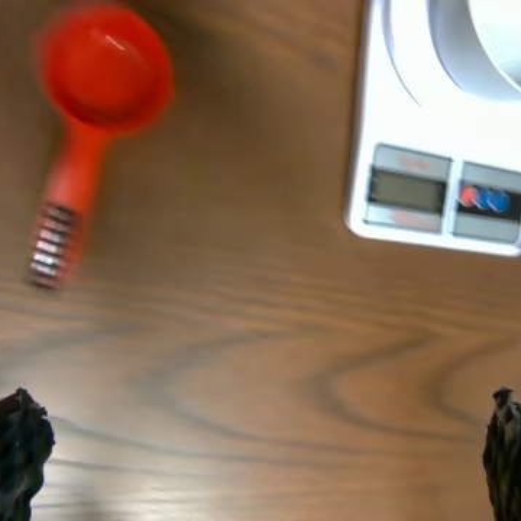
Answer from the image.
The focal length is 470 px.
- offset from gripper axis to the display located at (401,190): right 89 mm / down 26 mm
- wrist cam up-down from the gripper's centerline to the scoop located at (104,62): up 56 mm
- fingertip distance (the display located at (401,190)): 257 mm
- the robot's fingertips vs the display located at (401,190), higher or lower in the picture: lower
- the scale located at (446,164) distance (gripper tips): 285 mm
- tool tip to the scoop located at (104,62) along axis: 223 mm
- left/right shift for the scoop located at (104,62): left 97 mm
